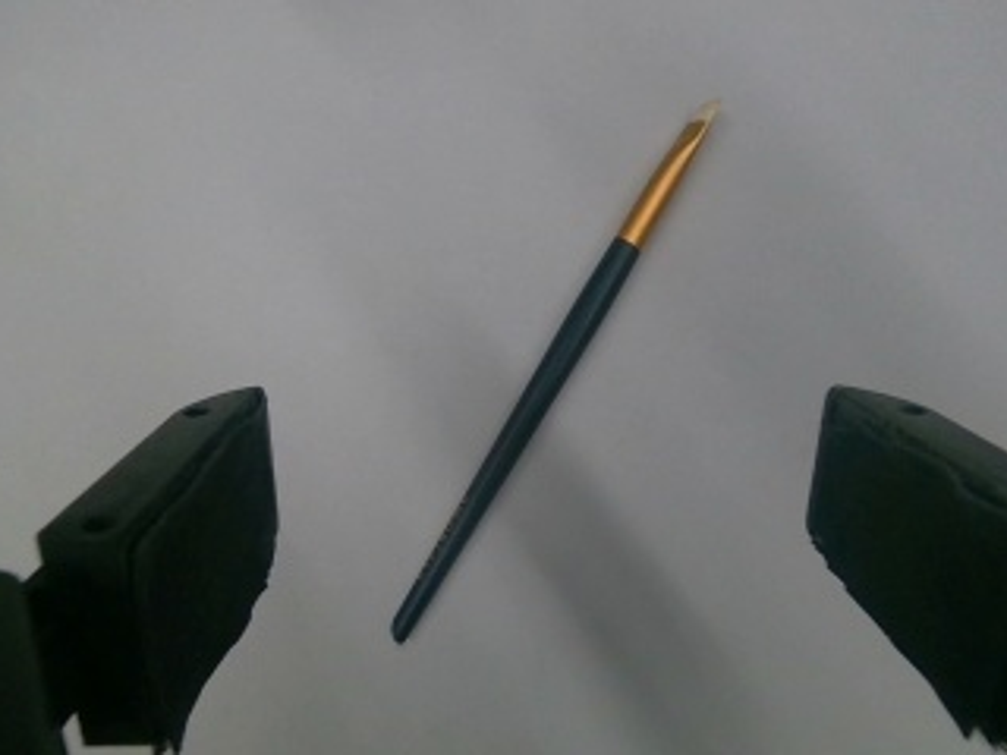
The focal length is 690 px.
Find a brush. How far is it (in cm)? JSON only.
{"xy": [545, 369], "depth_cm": 16.8}
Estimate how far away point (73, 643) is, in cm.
6.3
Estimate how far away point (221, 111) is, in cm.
18.4
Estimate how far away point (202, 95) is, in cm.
18.5
